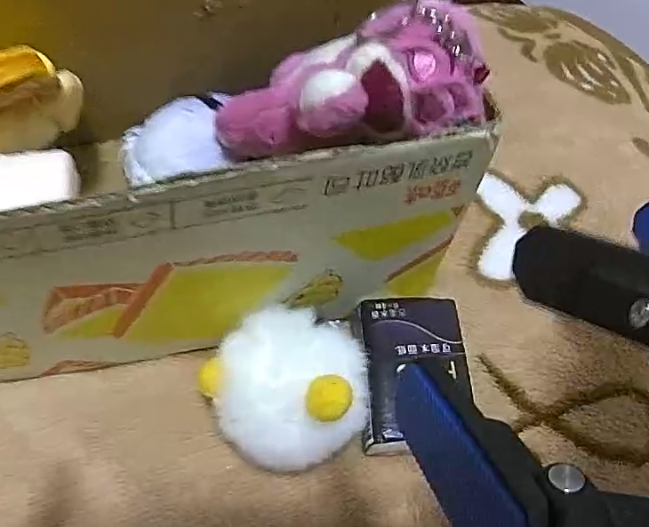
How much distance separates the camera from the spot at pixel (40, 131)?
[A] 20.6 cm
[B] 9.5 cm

A

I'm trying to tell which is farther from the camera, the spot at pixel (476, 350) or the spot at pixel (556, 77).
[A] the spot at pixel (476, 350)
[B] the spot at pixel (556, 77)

B

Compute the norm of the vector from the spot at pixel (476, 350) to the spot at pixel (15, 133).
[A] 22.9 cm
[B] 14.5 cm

A

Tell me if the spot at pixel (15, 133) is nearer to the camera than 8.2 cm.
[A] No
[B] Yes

A

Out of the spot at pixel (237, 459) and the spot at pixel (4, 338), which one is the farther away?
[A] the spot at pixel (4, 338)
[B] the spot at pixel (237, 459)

B

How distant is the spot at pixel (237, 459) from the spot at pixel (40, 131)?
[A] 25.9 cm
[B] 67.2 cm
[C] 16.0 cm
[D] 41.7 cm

C

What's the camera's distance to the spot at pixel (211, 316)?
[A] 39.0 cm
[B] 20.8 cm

B

